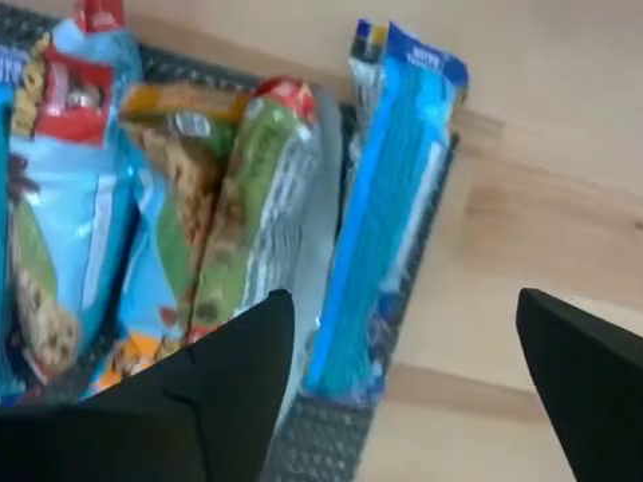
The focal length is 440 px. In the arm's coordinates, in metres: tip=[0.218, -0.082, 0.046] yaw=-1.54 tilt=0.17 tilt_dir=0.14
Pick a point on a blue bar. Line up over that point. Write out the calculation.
Blue bar: pixel (391, 201)
Going straight down, the gripper lands at: (408, 269)
Error right in the picture ≈ -0.005 m
Error up in the picture ≈ 0.023 m
Picture right, in the arm's axes = (cos(yaw), sin(yaw)) = (cos(-1.54), sin(-1.54)) = (0.031, -1.000)
Picture up, in the arm's axes = (-sin(yaw), cos(yaw)) = (1.000, 0.031)
Move = error right · picture right + error up · picture up = -0.005 · (0.031, -1.000) + 0.023 · (1.000, 0.031) = (0.023, 0.006) m
New position = tip + move = (0.218, -0.082) + (0.023, 0.006) = (0.241, -0.076) m
Length of the move = √(0.023² + 0.006²) = 0.024 m
Lined up already (within 0.02 m)? 0.024 ≥ 0.02, so no
